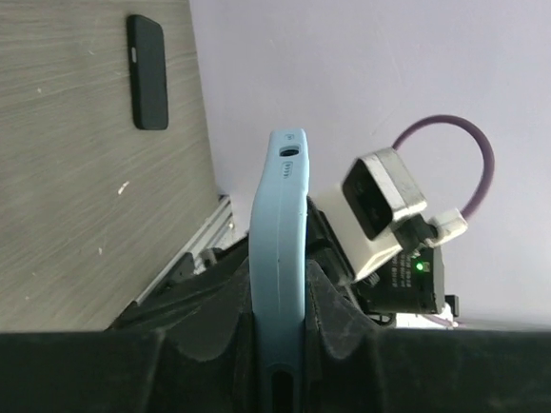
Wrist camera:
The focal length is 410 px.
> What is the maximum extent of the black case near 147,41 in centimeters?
My estimate is 14.9cm.
